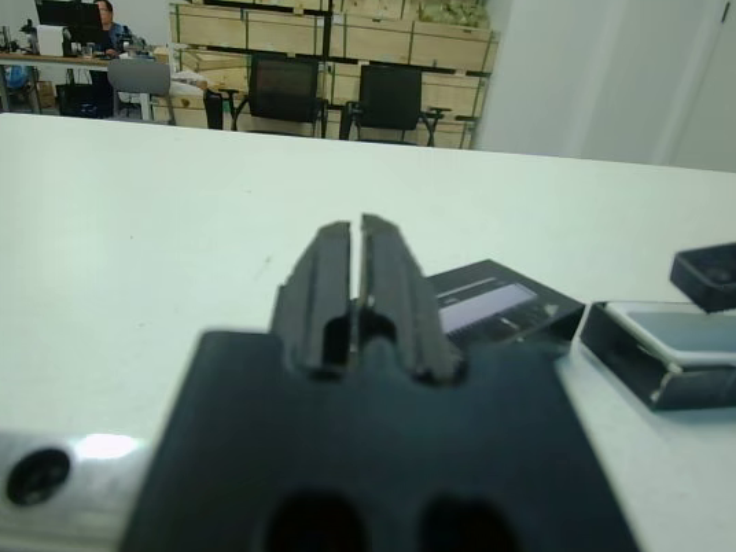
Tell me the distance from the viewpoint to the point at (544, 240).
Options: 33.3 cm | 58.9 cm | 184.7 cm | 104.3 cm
33.3 cm
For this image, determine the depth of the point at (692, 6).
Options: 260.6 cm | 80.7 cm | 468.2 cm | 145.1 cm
260.6 cm
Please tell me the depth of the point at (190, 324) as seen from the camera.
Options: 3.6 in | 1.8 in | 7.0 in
7.0 in
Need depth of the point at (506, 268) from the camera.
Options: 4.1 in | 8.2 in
8.2 in
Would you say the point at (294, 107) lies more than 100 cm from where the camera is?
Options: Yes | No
Yes
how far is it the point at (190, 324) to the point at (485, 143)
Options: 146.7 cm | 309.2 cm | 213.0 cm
309.2 cm
